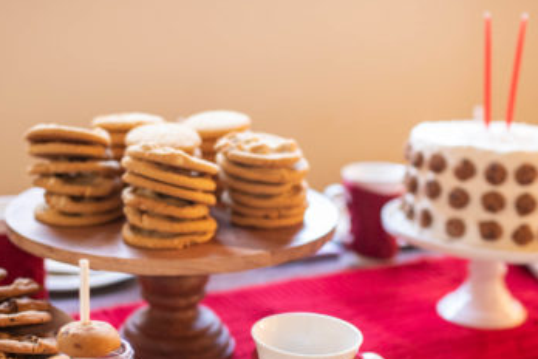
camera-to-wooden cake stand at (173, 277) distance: 1155 mm
